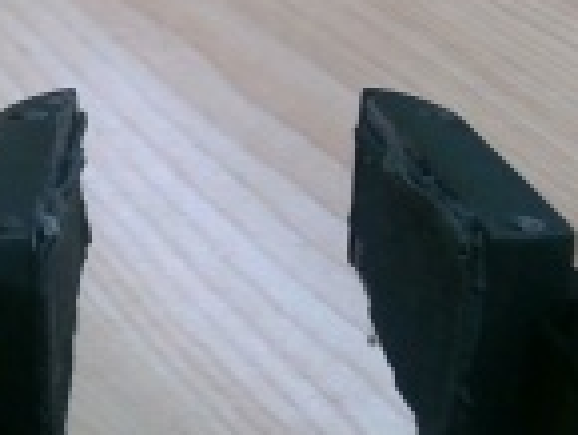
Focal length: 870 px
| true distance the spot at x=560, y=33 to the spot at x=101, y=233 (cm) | 13.0 |
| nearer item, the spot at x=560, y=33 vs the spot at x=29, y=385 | spot at x=29, y=385 |
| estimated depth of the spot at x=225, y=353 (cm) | 19.8 |
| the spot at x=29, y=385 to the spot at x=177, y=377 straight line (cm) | 12.2 |
